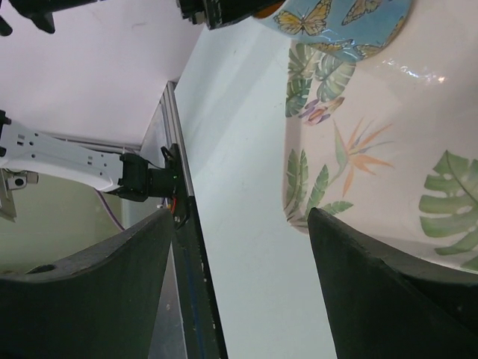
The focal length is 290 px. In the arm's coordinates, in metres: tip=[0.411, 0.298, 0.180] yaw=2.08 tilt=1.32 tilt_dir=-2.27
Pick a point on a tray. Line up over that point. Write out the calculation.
Tray: at (382, 129)
Where the gripper would land: (398, 228)
Gap right in the image: about 0.001 m
Gap up in the image: about 0.088 m
Image right, in the arm's axes = (cos(yaw), sin(yaw)) = (cos(2.08), sin(2.08)) = (-0.487, 0.873)
Image up, in the arm's axes = (-sin(yaw), cos(yaw)) = (-0.873, -0.487)
Move = gap right * image right + gap up * image up = 0.001 * (-0.487, 0.873) + 0.088 * (-0.873, -0.487) = (-0.077, -0.042) m
Target = tip + move = (0.411, 0.298) + (-0.077, -0.042) = (0.334, 0.256) m
Distance to move = sqrt((-0.077)^2 + (-0.042)^2) = 0.088 m
Already lined up (within 0.02 m)? 0.088 >= 0.02, so no
